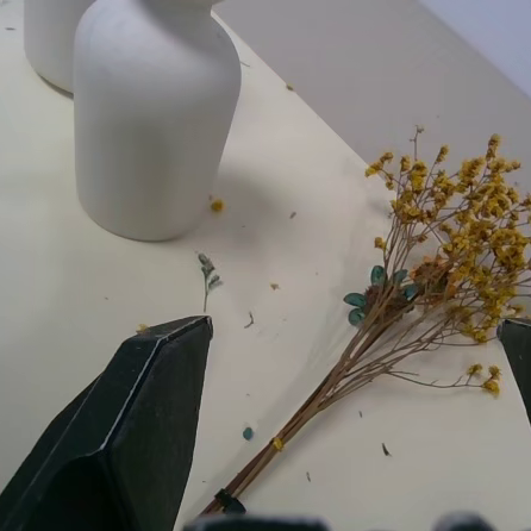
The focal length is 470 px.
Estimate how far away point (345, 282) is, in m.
0.33
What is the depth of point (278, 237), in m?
0.33
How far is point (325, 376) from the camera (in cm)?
27.3
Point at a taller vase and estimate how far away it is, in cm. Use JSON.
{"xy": [157, 72], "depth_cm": 20.1}
